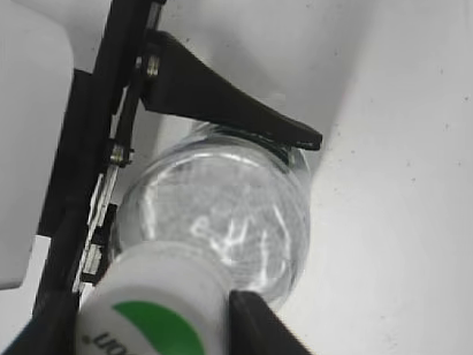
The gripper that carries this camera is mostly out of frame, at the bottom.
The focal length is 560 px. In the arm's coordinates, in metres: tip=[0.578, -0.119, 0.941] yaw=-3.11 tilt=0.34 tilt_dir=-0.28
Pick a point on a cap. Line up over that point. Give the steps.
Cap: at (152, 350)
Spot straight below the gripper: (155, 338)
Offset right in the picture ~ 0.004 m
Offset up in the picture ~ 0.006 m, after correcting for the viewing angle (in raw pixels, the point is below the landing spot)
Picture right, in the arm's axes = (cos(yaw), sin(yaw)) = (cos(-3.11), sin(-3.11)) = (-1.000, -0.032)
Picture up, in the arm's axes = (-sin(yaw), cos(yaw)) = (0.032, -1.000)
Move = offset right * picture right + offset up * picture up = 0.004 * (-1.000, -0.032) + 0.006 * (0.032, -1.000) = (-0.004, -0.006) m
New position = tip + move = (0.578, -0.119) + (-0.004, -0.006) = (0.574, -0.125) m
Distance to move = sqrt((-0.004)**2 + (-0.006)**2) = 0.007 m
Lined up before the move (within 0.02 m)? 0.007 < 0.02, so yes
